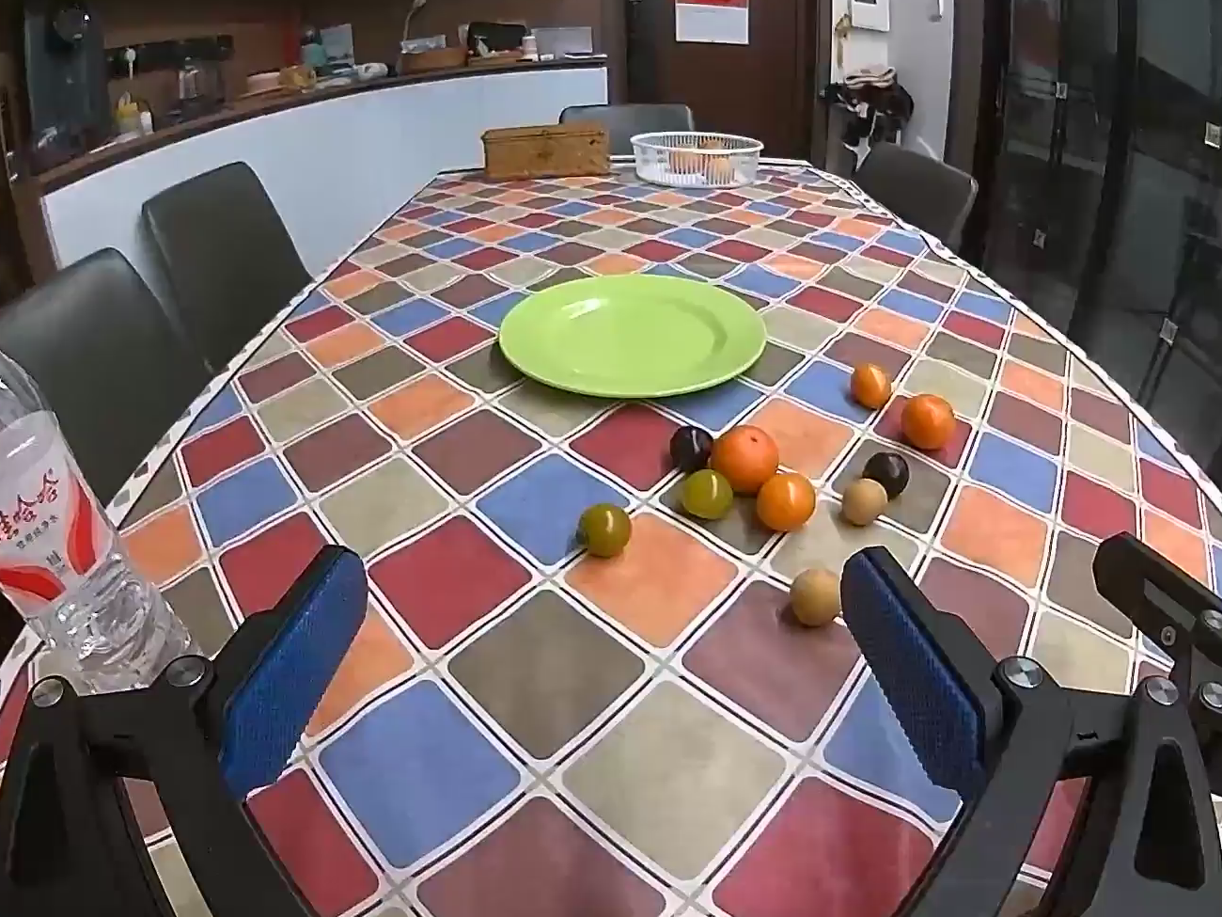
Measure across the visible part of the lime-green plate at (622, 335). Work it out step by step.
Physical size: about 21.8 cm
Opposite edges: (499, 336), (765, 336)
Size in pixels = 765 - 499 = 266 px
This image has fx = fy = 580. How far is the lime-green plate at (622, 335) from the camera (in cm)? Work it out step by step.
Distance = focal length * physical size / size in pixels = 580 * 21.8 / 266 = 47.5 cm
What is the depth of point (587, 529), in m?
0.287
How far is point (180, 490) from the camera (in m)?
0.334
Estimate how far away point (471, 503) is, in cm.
33.1
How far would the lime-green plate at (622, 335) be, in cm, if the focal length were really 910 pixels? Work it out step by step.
Distance = focal length * physical size / size in pixels = 910 * 21.8 / 266 = 74.6 cm
